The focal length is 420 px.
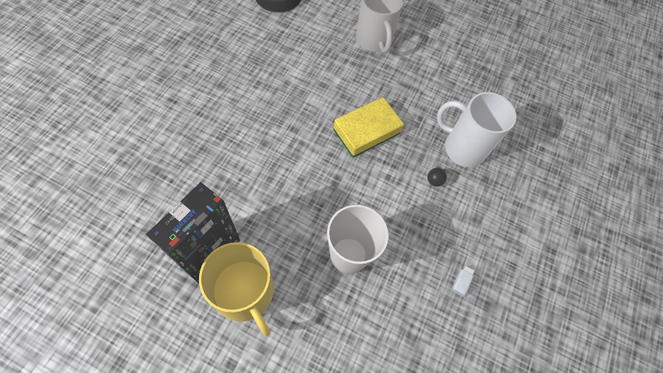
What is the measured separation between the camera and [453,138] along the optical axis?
72.1cm

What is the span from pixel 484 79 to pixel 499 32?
13.8cm

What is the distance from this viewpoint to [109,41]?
807 millimetres

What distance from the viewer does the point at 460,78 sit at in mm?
832

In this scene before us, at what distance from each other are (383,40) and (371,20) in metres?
0.055

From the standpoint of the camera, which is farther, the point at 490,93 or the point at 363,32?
the point at 363,32

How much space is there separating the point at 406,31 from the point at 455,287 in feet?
1.732

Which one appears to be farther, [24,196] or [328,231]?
[24,196]

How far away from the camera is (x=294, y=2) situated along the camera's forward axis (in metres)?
0.858

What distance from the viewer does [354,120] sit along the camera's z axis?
73.4 centimetres

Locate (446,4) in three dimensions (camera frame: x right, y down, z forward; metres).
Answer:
(0.249, -0.393, 0.914)

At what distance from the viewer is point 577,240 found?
70.6cm

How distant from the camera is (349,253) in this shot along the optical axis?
0.665 meters

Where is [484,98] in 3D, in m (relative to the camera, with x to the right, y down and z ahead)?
(0.249, -0.143, 0.688)

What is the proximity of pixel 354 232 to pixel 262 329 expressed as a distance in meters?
0.201

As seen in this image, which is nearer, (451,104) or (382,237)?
(382,237)

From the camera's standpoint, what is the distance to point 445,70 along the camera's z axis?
83.7 centimetres

